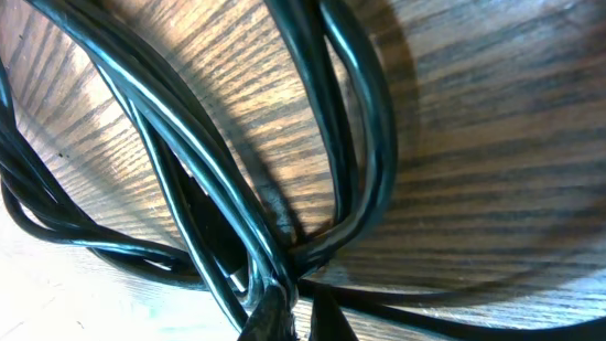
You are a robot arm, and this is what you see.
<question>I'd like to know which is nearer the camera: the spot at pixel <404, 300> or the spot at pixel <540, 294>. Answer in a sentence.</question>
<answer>The closer one is the spot at pixel <540, 294>.</answer>
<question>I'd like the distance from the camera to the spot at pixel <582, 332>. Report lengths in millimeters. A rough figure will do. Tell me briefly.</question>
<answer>62 mm or so.</answer>
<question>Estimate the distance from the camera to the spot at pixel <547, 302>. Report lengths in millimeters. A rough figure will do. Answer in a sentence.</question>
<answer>I'd say 64 mm.</answer>
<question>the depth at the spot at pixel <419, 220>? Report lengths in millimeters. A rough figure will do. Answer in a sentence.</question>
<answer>The camera is 69 mm from the spot at pixel <419, 220>.</answer>
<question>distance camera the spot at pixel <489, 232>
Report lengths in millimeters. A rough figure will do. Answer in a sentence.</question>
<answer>It's 62 mm away.</answer>
